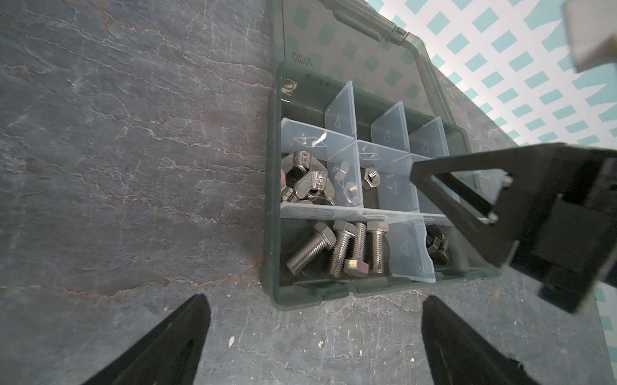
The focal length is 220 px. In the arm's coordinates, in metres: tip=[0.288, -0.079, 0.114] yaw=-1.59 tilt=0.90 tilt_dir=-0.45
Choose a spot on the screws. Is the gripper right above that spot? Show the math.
Screws: at (344, 248)
Where the gripper would land: (268, 294)
Gap right in the image ≈ 0.082 m
Gap up in the image ≈ 0.033 m
Image right, in the arm's axes = (cos(yaw), sin(yaw)) = (cos(-1.59), sin(-1.59)) = (-0.019, -1.000)
Image up, in the arm's axes = (-sin(yaw), cos(yaw)) = (1.000, -0.019)
Move = gap right × image right + gap up × image up = 0.082 × (-0.019, -1.000) + 0.033 × (1.000, -0.019) = (0.031, -0.083) m
Target = tip + move = (0.288, -0.079) + (0.031, -0.083) = (0.319, -0.162) m
Distance to move = √(0.031² + (-0.083)²) = 0.089 m
Lined up (within 0.02 m)? 0.089 ≥ 0.02, so no
